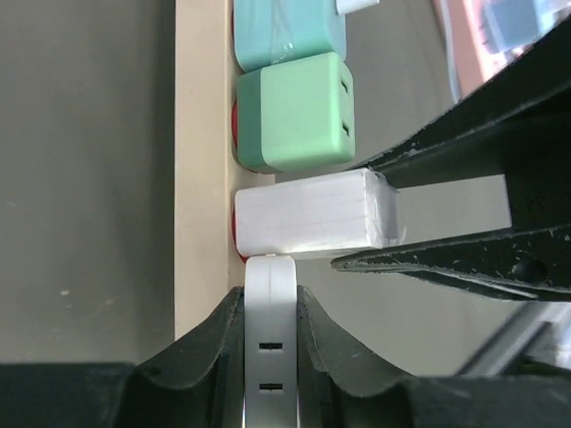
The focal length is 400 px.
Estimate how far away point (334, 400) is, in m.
0.063
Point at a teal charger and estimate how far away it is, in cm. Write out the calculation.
Position in the image: (275, 31)
Edges: (235, 36), (345, 36)
Span in pixels = 345 - 235 = 110 px
Physical span ≈ 4.7 cm
Distance from the camera = focal length × physical span / span in pixels = 400 × 4.7 / 110 = 17.1 cm
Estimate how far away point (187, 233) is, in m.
0.172
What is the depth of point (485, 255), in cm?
12.5
